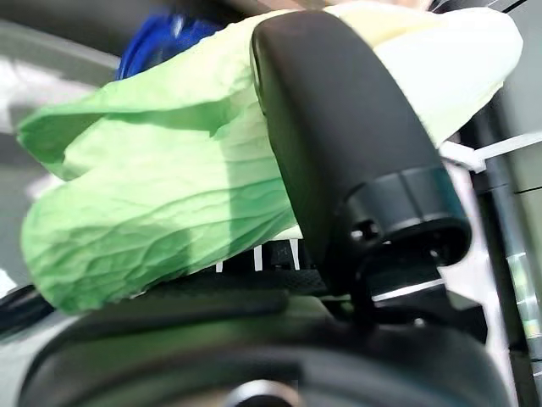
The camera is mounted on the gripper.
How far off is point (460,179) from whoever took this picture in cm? 121.3 centimetres
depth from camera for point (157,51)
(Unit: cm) 37.4 centimetres
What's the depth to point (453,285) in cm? 106.1 centimetres
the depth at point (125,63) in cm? 33.2 centimetres
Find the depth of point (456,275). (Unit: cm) 108.1 centimetres
